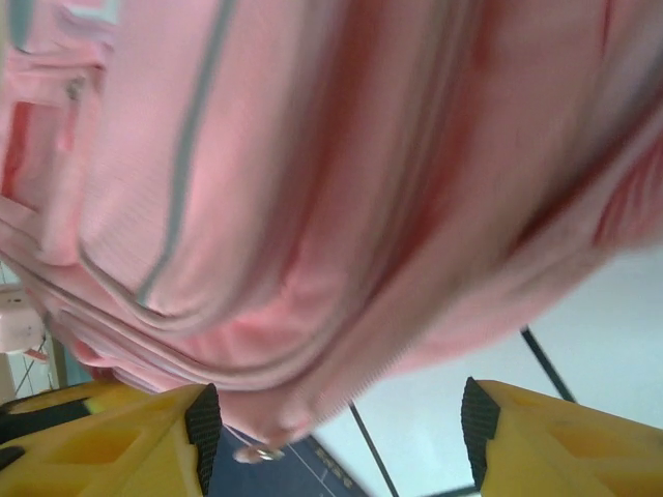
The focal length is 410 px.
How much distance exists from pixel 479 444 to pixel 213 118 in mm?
117

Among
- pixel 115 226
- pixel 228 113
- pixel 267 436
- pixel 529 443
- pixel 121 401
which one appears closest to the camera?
pixel 529 443

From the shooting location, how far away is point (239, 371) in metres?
0.149

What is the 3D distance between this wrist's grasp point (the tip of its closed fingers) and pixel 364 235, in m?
0.052

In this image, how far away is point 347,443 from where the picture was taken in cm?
21.8

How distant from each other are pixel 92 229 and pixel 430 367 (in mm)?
163

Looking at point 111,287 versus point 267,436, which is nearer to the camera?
point 267,436

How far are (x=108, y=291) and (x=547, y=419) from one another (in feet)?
0.574

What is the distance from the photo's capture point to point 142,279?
164 millimetres

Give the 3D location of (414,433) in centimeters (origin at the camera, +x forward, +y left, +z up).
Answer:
(19.1, -3.9, -8.5)

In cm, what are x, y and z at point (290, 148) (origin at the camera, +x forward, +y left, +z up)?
(12.3, 1.2, 3.1)

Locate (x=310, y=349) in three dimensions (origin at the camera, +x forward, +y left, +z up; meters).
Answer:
(0.138, 0.007, -0.033)

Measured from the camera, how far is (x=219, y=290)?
0.139 meters

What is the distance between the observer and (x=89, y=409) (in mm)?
199

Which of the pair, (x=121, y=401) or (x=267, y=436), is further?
(x=121, y=401)

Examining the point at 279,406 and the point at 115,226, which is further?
the point at 115,226

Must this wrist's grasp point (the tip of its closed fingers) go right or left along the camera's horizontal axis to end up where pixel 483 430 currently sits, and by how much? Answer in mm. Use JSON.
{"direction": "right", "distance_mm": 28}

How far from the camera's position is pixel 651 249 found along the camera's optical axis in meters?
0.129

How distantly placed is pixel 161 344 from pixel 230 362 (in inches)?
1.37

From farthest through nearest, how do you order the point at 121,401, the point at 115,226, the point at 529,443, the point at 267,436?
the point at 121,401, the point at 115,226, the point at 267,436, the point at 529,443

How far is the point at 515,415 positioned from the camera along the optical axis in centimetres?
7.1

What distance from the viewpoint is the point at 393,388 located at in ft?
0.646

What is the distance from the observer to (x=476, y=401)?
0.278 feet

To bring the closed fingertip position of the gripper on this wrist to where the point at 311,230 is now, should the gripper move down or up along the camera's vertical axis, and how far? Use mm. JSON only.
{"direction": "up", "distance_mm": 42}

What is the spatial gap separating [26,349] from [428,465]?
571mm

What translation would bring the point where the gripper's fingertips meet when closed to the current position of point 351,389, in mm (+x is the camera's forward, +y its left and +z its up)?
(41, -5, -10)

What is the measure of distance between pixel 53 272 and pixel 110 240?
6.6 centimetres
